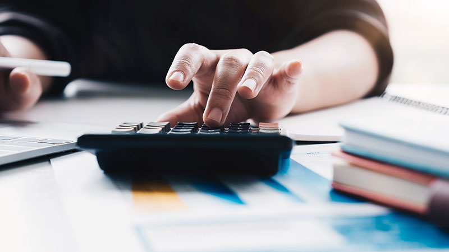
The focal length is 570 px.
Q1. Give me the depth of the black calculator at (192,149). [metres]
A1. 0.380 m

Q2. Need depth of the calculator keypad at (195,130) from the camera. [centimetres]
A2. 43.5 cm

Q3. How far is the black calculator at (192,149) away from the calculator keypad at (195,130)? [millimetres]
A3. 57 mm

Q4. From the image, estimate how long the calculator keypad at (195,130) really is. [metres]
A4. 0.126 m

